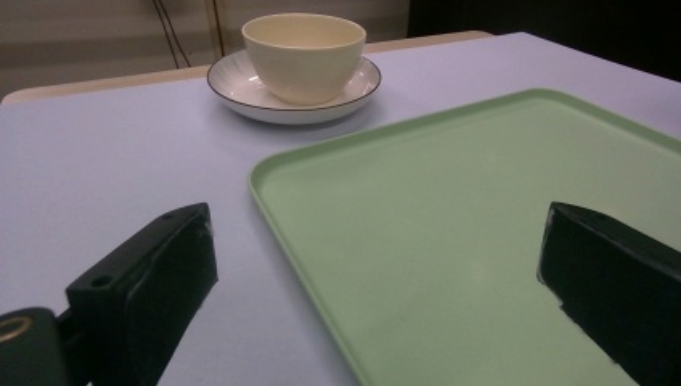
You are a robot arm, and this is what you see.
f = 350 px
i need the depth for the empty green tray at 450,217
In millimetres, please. approximately 251 mm
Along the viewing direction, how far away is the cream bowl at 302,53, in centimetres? approximately 30.0 cm
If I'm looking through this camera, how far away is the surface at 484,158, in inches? approximately 12.3 in
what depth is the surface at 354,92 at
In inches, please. approximately 15.2 in
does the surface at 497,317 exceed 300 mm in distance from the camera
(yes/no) no
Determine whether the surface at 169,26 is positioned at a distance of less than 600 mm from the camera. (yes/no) no
